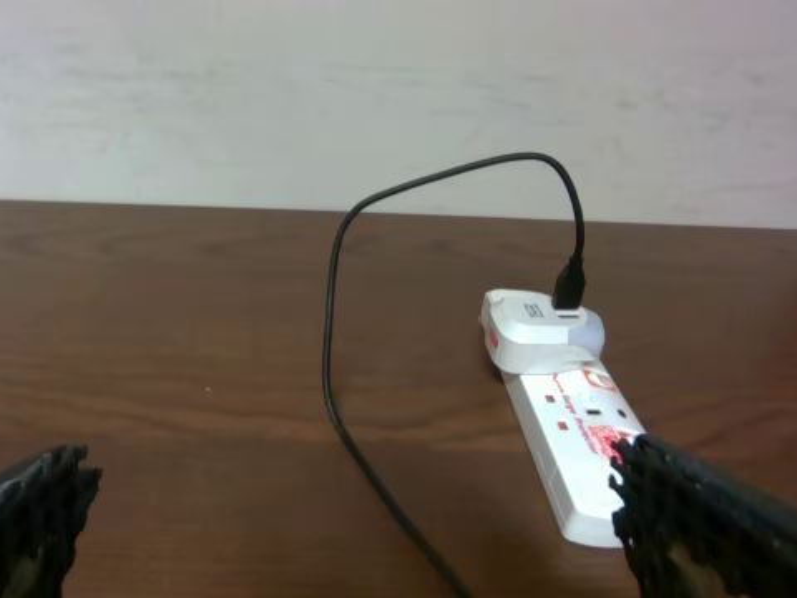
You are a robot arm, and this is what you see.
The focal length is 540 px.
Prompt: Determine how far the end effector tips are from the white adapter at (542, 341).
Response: It measures 26.9 cm.

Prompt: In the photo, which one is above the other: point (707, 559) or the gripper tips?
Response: The gripper tips appear above point (707, 559) in the photo.

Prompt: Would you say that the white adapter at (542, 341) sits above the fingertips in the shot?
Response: Yes.

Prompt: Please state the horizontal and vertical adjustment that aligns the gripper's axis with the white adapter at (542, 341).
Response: Move 12.3 cm to the right and 9.2 cm down.

